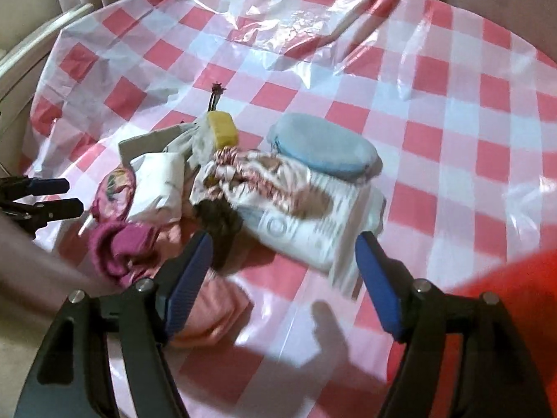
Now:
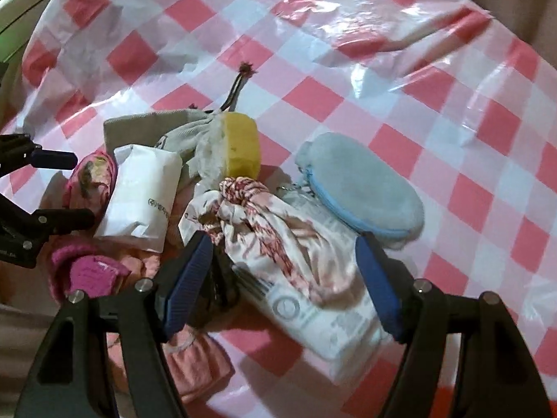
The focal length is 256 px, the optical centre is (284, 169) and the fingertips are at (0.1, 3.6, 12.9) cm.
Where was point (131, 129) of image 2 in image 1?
[140, 146]
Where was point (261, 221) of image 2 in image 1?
[245, 167]
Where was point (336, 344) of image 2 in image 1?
[322, 248]
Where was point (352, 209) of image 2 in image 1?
[314, 157]
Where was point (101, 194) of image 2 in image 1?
[126, 195]
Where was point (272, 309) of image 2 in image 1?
[266, 232]
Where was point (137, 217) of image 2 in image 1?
[159, 194]
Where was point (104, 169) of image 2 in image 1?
[125, 177]
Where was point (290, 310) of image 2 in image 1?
[280, 227]
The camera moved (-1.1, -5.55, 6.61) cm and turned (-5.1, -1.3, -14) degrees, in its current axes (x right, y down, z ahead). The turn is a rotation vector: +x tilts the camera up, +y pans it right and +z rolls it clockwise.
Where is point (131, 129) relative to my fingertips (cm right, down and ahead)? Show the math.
Match in image 1: (140, 146)
Lens distortion: too large to triangulate
Depth by eye: about 20.8 cm
Right of the camera: about -14.3 cm
Down from the camera: about -3.8 cm
Offset = (right, down, depth) - fingertips = (-14.3, -3.8, 20.8) - (0.1, 3.6, 12.9) = (-14.4, -7.4, 7.9) cm
Is that point where the fingertips would close? no
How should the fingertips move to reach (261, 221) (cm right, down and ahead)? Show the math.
Match in image 1: (245, 167)
Lens distortion: small
Corrected for the turn = (245, 167) rotated by (5.1, 1.3, 14) degrees = (255, 136)
Shift in y = 136 - 221 = -85 px
Pixels from centre = 136 - 169 = -33 px
Depth = (focal length * move down - pixels from centre * move ahead) / shift = (256 * (-5.55) - (-33) * 6.61) / (-85) = (-1420.8 - (-218.13)) / (-85) = -1202.67 / (-85) = 14.1 cm
Right of the camera = (x - centre x) * depth / focal length = (261 - 284) * 14.1 / 256 = -1.3 cm
Down from the camera = (y - centre y) * depth / focal length = (221 - 169) * 14.1 / 256 = 2.9 cm
Offset = (right, down, depth) - fingertips = (-1.3, 2.9, 14.1) - (0.1, 3.6, 12.9) = (-1.4, -0.7, 1.2) cm
Is that point where the fingertips would close? maybe
